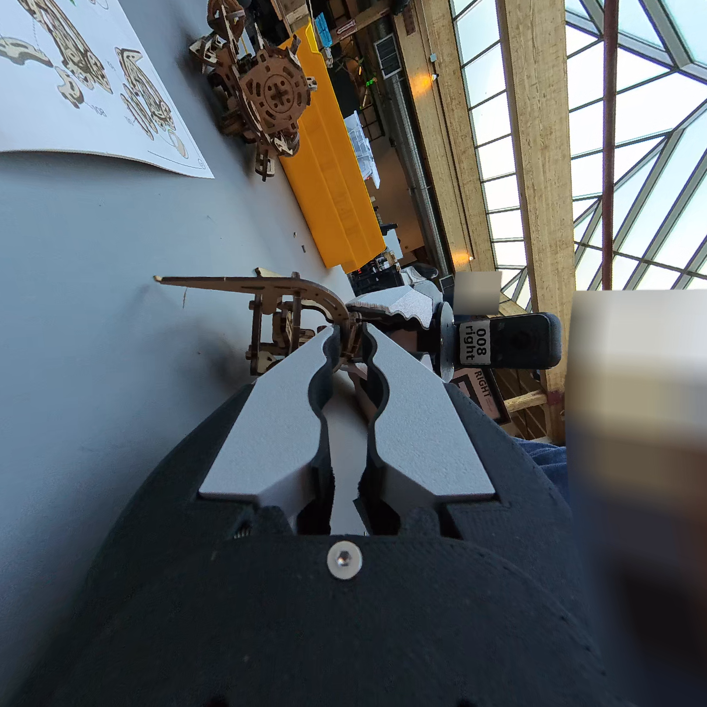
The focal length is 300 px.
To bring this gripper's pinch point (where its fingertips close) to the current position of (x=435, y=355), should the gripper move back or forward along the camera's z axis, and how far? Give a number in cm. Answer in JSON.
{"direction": "forward", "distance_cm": 9.0}

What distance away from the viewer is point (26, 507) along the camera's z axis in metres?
0.064

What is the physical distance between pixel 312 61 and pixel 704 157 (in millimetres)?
7201

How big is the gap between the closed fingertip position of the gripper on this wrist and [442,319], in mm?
121

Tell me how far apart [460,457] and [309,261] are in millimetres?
369

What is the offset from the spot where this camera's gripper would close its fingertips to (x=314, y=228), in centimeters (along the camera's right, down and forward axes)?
(-6.1, -18.0, 31.1)

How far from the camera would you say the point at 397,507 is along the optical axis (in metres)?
0.073

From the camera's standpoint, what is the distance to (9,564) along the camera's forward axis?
2.34 inches

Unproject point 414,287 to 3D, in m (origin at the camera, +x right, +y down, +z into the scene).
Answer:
(0.043, -0.046, 0.207)

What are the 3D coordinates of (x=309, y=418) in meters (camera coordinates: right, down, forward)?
(-0.012, 0.018, 0.083)

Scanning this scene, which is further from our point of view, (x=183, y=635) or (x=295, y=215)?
(x=295, y=215)

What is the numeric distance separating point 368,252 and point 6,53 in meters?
0.412

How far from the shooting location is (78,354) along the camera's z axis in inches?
3.34

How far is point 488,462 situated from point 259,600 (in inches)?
2.13

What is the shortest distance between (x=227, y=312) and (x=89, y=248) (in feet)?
0.228

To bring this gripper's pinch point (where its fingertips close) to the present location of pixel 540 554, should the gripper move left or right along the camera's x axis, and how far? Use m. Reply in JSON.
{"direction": "right", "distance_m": 0.035}

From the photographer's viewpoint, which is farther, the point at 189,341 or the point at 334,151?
the point at 334,151

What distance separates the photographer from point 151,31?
0.629 feet

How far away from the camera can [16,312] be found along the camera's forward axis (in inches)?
2.93

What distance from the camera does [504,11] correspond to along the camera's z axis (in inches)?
122.26

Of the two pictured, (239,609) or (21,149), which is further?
(21,149)

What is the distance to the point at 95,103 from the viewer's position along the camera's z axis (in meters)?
0.109

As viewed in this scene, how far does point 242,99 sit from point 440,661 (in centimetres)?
32.2

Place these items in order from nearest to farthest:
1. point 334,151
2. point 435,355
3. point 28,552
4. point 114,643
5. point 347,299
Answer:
point 114,643 < point 28,552 < point 435,355 < point 334,151 < point 347,299

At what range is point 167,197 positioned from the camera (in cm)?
14.8

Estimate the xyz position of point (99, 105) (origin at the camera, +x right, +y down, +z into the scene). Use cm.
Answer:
(-9.5, -9.2, 11.1)

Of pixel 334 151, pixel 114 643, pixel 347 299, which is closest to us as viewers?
pixel 114 643
